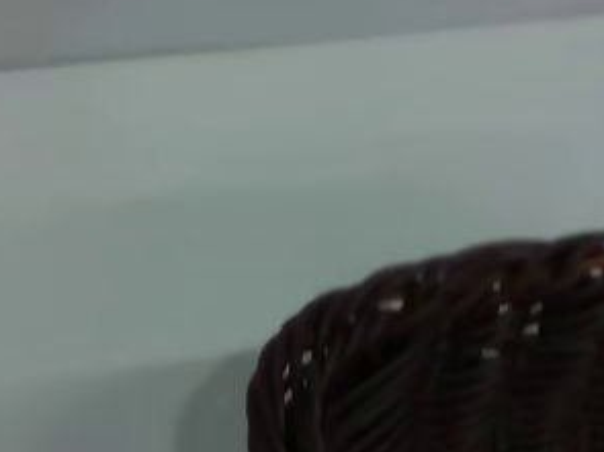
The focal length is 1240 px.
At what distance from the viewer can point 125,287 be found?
1.313 ft

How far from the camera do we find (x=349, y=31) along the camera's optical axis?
48.0 centimetres

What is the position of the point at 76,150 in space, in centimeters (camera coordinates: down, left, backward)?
(-2.7, 7.9, -43.3)

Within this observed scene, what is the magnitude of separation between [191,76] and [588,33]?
0.152 meters

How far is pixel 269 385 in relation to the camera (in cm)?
26.5

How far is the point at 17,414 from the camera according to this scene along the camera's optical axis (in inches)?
14.47

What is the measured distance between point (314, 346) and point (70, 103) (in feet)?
0.670

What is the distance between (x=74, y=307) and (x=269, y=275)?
65 millimetres

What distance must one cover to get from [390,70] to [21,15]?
0.136m

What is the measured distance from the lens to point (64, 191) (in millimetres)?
421

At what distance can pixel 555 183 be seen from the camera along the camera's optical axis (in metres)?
0.445

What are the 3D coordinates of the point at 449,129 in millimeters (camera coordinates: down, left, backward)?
(-34, -52, -456)

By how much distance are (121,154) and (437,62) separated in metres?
0.125

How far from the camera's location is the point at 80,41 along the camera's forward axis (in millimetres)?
461

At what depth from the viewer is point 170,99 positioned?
453mm

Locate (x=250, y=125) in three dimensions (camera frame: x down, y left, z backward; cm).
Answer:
(-3.6, 1.8, -44.9)

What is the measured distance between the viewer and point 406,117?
458 mm

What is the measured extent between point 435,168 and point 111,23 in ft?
0.420
